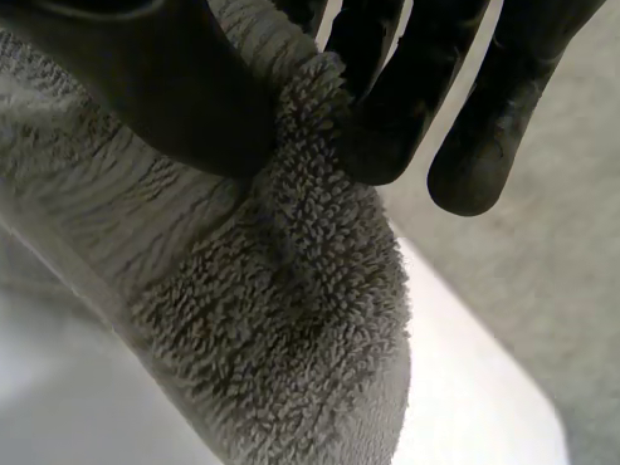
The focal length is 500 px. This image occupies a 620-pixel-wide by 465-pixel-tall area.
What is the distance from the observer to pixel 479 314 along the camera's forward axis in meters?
0.67

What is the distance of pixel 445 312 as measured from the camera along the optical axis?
606 mm

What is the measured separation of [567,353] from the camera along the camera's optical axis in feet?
2.08

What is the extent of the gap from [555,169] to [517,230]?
0.287 ft

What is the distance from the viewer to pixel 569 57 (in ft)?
1.83

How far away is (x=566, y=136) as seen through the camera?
1.900 ft

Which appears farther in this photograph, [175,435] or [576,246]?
[576,246]

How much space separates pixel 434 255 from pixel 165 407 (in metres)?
0.49

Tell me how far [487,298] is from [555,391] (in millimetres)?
148

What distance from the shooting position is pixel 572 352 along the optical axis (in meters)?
0.63

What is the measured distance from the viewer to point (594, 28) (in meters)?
0.54

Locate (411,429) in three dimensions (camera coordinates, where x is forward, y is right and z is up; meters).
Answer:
(0.383, 0.078, -0.150)

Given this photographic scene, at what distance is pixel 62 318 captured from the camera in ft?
0.78

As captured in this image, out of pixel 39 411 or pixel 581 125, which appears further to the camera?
pixel 581 125

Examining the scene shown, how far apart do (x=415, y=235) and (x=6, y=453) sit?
21.98 inches

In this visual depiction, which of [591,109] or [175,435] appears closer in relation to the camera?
[175,435]

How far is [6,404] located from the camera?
0.20 metres

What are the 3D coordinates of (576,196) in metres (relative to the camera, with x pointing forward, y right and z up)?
(0.590, 0.319, 0.043)

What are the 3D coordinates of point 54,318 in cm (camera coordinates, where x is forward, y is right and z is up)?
(23.6, -12.2, -4.1)

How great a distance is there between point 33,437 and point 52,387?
0.02 meters

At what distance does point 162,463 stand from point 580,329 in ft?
1.86
